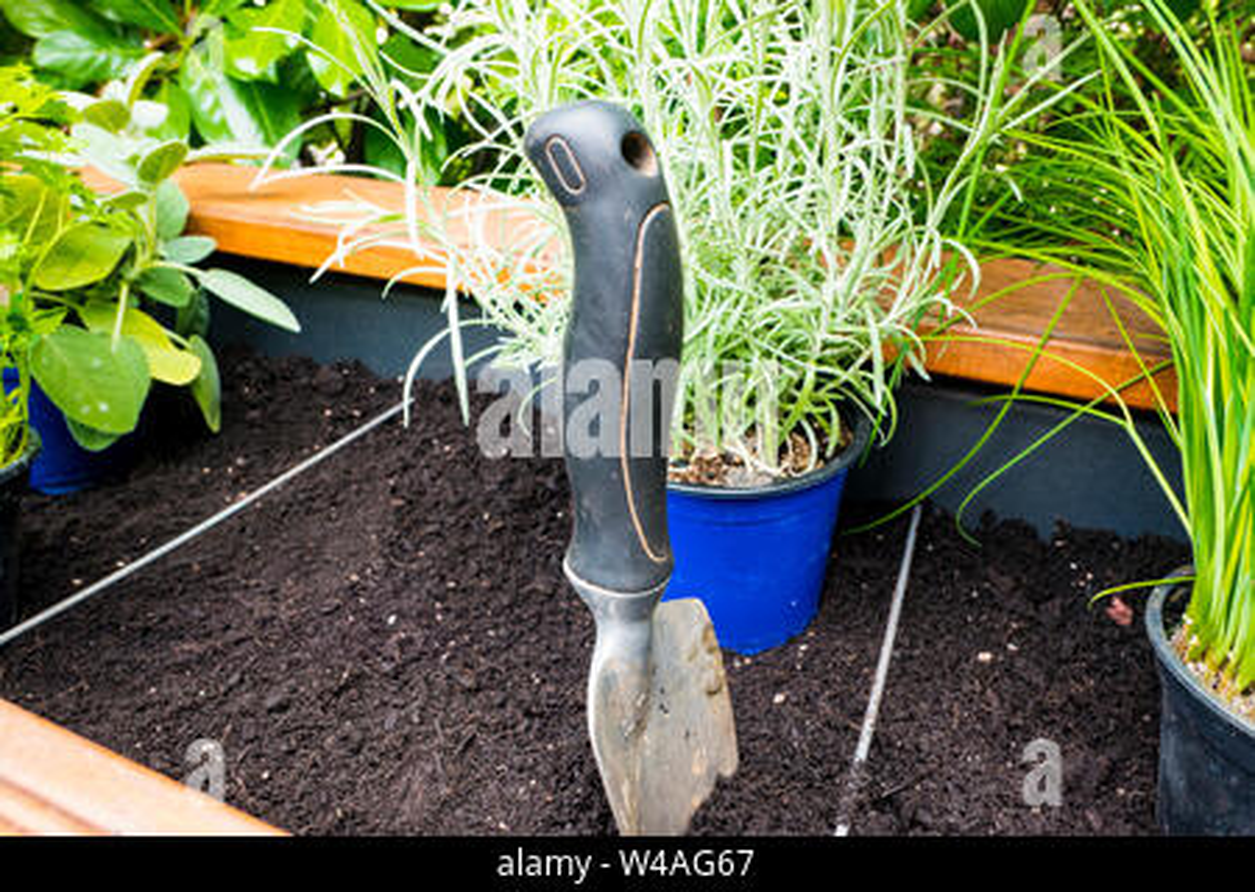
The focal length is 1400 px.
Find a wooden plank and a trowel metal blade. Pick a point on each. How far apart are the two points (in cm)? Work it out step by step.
Wooden plank: at (957, 358), depth ≈ 63.7 cm
Trowel metal blade: at (665, 723), depth ≈ 47.3 cm
Gap across the image ≈ 19.2 cm
Depth gap = 63.7 − 47.3 = 16.4 cm
Distance = √(gap across the image² + depth gap²) = √(19.2² + 16.4²) = 25.3 cm
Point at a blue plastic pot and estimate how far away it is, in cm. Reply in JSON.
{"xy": [757, 550], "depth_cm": 58.3}
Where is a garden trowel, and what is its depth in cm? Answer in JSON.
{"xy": [628, 475], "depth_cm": 41.6}
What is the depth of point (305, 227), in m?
0.758
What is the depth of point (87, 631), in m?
0.602
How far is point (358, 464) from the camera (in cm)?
72.8
